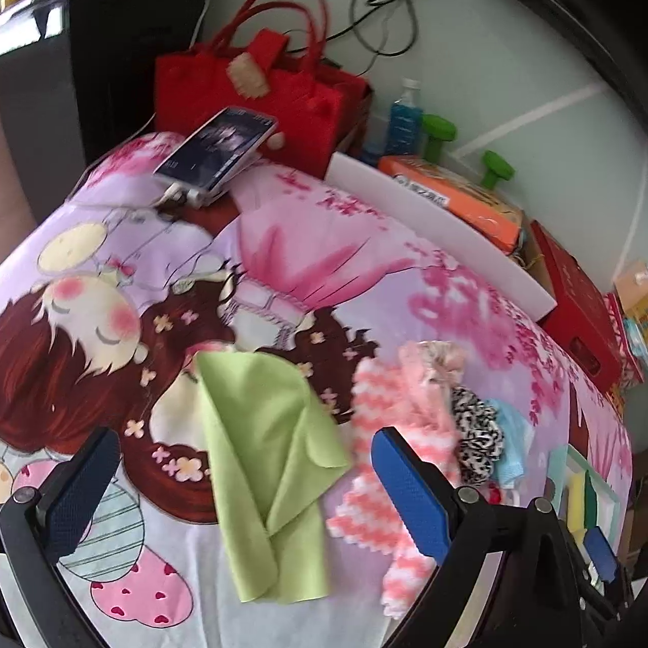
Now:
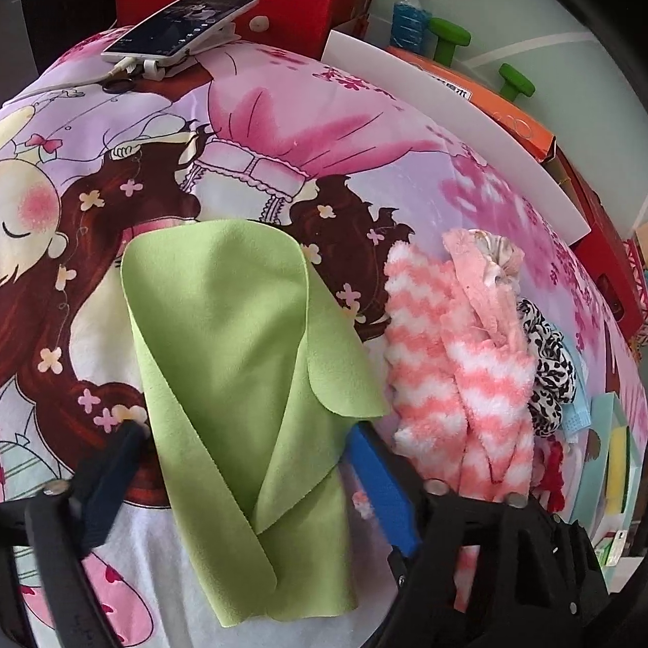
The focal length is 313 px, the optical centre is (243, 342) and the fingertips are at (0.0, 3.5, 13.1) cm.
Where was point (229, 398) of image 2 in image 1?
[253, 456]
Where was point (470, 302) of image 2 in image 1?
[410, 397]
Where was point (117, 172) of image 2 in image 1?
[179, 303]
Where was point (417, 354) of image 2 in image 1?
[370, 432]
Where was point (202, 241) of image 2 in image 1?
[239, 364]
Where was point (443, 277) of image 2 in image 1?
[398, 378]
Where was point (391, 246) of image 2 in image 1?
[359, 361]
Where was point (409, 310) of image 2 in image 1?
[367, 405]
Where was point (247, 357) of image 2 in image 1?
[266, 433]
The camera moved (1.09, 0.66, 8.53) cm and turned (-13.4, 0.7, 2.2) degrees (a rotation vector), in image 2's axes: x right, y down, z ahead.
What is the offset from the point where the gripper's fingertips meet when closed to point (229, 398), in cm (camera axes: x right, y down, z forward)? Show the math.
Match in image 1: (253, 456)
Lens distortion: small
Without the rotation = (253, 456) rotated by (13.4, -0.7, -2.2) degrees = (251, 378)
Disparity in x = 251 − 229 = 22 px
Pixels from centre = 251 − 243 = 8 px
Depth = (focal length × move right − pixels from centre × move ahead) ÷ disparity = (313 × 1.09 − 8 × 8.53) ÷ 22 = (341.17 − 68.24) ÷ 22 = 272.93 ÷ 22 = 12.4 cm
Right of the camera = (x − centre x) × depth ÷ focal length = (229 − 243) × 12.4 ÷ 313 = -0.6 cm
Down from the camera = (y − centre y) × depth ÷ focal length = (398 − 342) × 12.4 ÷ 313 = 2.2 cm
Offset = (right, down, depth) − fingertips = (-0.6, 2.2, 12.4) − (0.0, 3.5, 13.1) = (-0.6, -1.3, -0.7) cm
Would closing now pinch that exact spot? maybe
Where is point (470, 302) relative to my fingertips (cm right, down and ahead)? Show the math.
Match in image 1: (410, 397)
Lens distortion: too large to triangulate
Depth ≈ 11.5 cm
Right of the camera ≈ 10.5 cm
Down from the camera ≈ -1.8 cm
Offset = (right, down, depth) − fingertips = (10.5, -1.8, 11.5) − (0.0, 3.5, 13.1) = (10.5, -5.3, -1.6) cm
Would closing now pinch that exact spot? no
